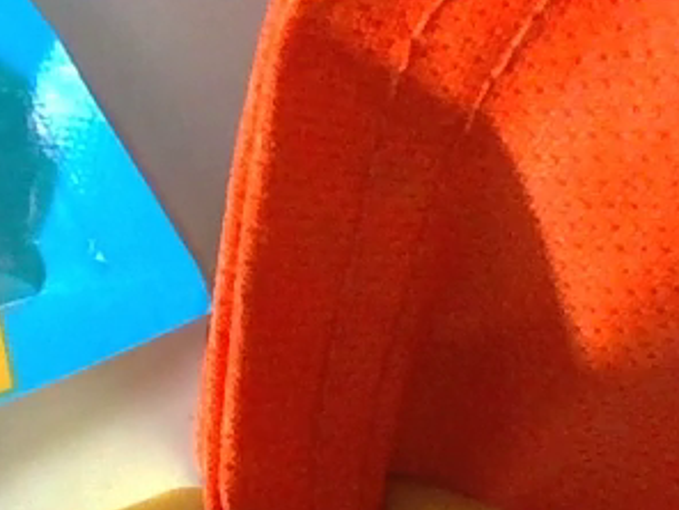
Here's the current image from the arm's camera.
- point (505,497) compared to point (21,74), nearer: point (21,74)
- point (475,56) camera depth: 69 mm
- point (51,184) z distance from camera: 68 mm
- depth reading for point (670,88): 69 mm
- point (654,437) distance from lens: 82 mm
- point (528,212) distance to camera: 75 mm
